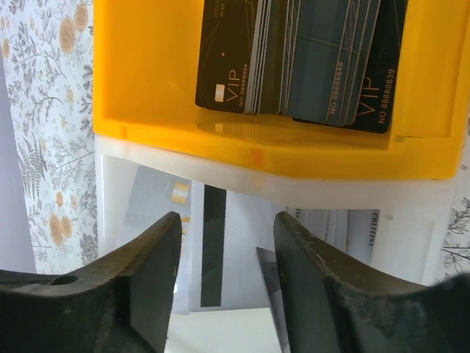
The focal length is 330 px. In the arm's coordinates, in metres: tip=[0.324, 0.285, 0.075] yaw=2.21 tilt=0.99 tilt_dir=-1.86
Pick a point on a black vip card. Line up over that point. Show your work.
Black vip card: pixel (226, 51)
Where the gripper would land: (305, 196)
Offset right in the picture ≈ -0.050 m
Offset up in the picture ≈ 0.088 m
Picture right, in the arm's axes = (cos(yaw), sin(yaw)) = (cos(2.21), sin(2.21)) = (-0.597, 0.803)
Picture up, in the arm's axes = (-sin(yaw), cos(yaw)) = (-0.803, -0.597)
Move = offset right × picture right + offset up × picture up = -0.050 × (-0.597, 0.803) + 0.088 × (-0.803, -0.597) = (-0.041, -0.093) m
Target = tip + move = (0.324, 0.285) + (-0.041, -0.093) = (0.283, 0.192) m
Length of the move = √((-0.041)² + (-0.093)²) = 0.102 m
Lined up before moving (within 0.02 m)? 0.102 ≥ 0.02, so no
